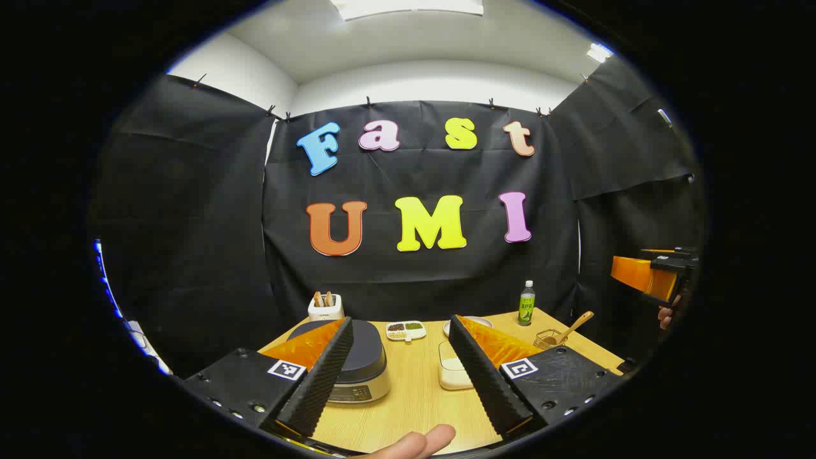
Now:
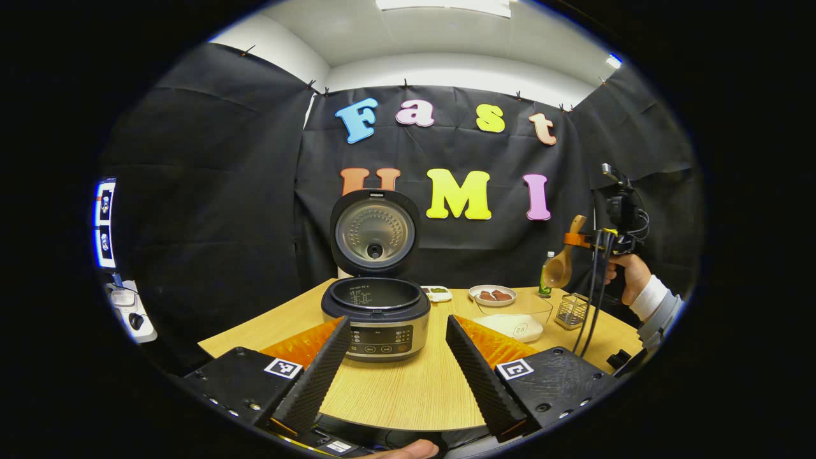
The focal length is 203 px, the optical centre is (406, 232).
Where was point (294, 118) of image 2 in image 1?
[255, 151]
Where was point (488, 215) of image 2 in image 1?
[463, 243]
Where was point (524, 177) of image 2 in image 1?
[500, 197]
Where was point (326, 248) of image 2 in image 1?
[301, 288]
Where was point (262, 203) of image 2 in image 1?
[233, 246]
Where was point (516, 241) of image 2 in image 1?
[494, 267]
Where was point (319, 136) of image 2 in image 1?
[283, 168]
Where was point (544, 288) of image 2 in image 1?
[524, 315]
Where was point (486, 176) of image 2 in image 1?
[458, 200]
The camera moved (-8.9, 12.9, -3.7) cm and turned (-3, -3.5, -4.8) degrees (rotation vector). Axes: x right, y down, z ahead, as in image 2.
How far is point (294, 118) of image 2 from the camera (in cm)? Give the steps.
Match in image 1: (255, 151)
Lens distortion: too large to triangulate
Estimated depth ≈ 83.6 cm
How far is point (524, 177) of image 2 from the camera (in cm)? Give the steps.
Match in image 1: (500, 197)
Lens distortion: too large to triangulate
Estimated depth ≈ 91.2 cm
